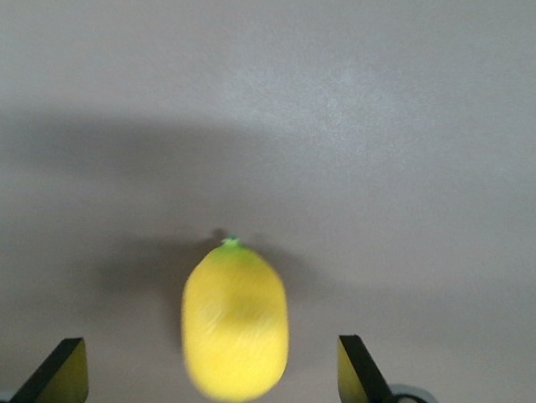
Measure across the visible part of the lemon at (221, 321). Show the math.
True span ~ 6.0 cm
Edges: (181, 321), (287, 321)
Span in pixels = 287 - 181 = 106 px
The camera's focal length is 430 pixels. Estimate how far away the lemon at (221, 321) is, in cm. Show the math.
Distance = focal length * true span / span in pixels = 430 * 6.0 / 106 = 24.3 cm
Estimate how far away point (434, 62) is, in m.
0.265
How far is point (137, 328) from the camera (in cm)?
28.6
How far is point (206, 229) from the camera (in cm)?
27.8
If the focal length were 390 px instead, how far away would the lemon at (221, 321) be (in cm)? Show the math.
Distance = focal length * true span / span in pixels = 390 * 6.0 / 106 = 22.1 cm
